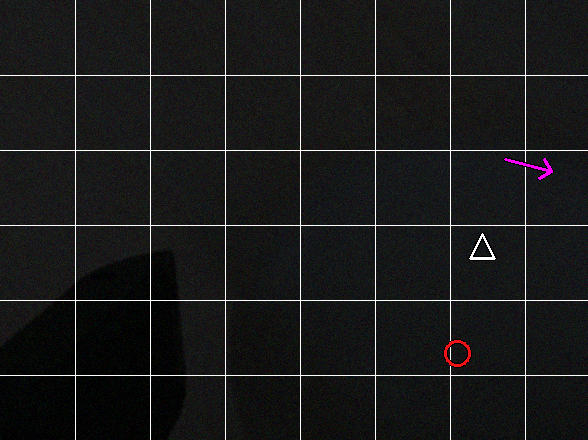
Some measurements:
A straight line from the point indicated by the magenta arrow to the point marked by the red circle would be 0.03 metres long.
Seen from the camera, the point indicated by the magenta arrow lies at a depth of 0.10 metres.
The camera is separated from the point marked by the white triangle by 0.10 metres.
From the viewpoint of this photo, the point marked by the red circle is 0.10 metres away.
